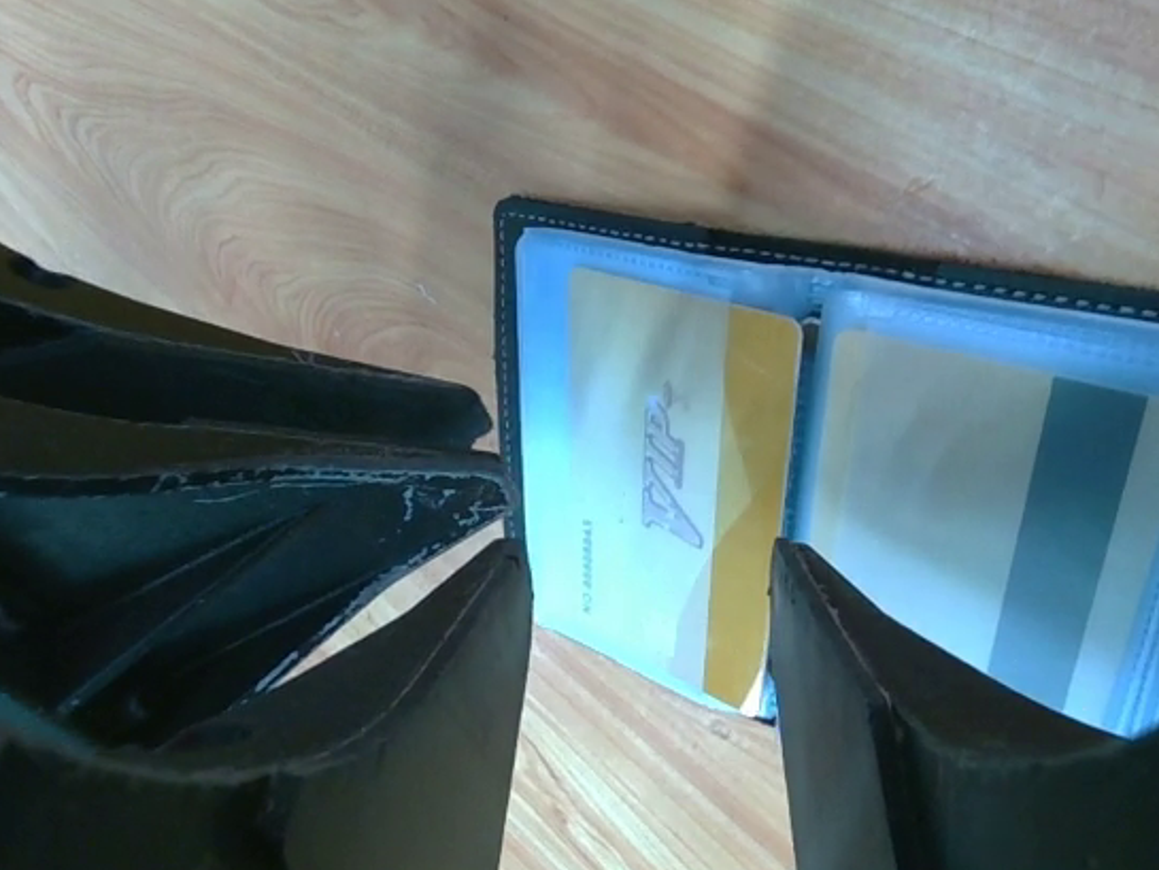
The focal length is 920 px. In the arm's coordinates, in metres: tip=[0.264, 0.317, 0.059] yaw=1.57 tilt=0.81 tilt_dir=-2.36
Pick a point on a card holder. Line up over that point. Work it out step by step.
Card holder: at (1043, 445)
Going straight down, the gripper lands at: (728, 493)
Offset right in the picture ≈ 0.055 m
Offset up in the picture ≈ 0.021 m
Picture right, in the arm's axes = (cos(yaw), sin(yaw)) = (cos(1.57), sin(1.57)) = (0.001, 1.000)
Picture up, in the arm's axes = (-sin(yaw), cos(yaw)) = (-1.000, 0.001)
Move = offset right × picture right + offset up × picture up = 0.055 × (0.001, 1.000) + 0.021 × (-1.000, 0.001) = (-0.021, 0.055) m
Goal = tip + move = (0.264, 0.317) + (-0.021, 0.055) = (0.243, 0.372) m
Distance to move = √((-0.021)² + 0.055²) = 0.059 m
Lined up already (within 0.02 m)? 0.059 ≥ 0.02, so no
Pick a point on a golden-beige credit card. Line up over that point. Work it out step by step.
Golden-beige credit card: at (685, 360)
Going straight down, the gripper lands at: (728, 493)
Offset right in the picture ≈ -0.010 m
Offset up in the picture ≈ 0.025 m
Picture right, in the arm's axes = (cos(yaw), sin(yaw)) = (cos(1.57), sin(1.57)) = (0.001, 1.000)
Picture up, in the arm's axes = (-sin(yaw), cos(yaw)) = (-1.000, 0.001)
Move = offset right × picture right + offset up × picture up = -0.010 × (0.001, 1.000) + 0.025 × (-1.000, 0.001) = (-0.025, -0.010) m
Goal = tip + move = (0.264, 0.317) + (-0.025, -0.010) = (0.239, 0.307) m
Distance to move = √((-0.025)² + (-0.010)²) = 0.027 m
Lined up already (within 0.02 m)? 0.027 ≥ 0.02, so no
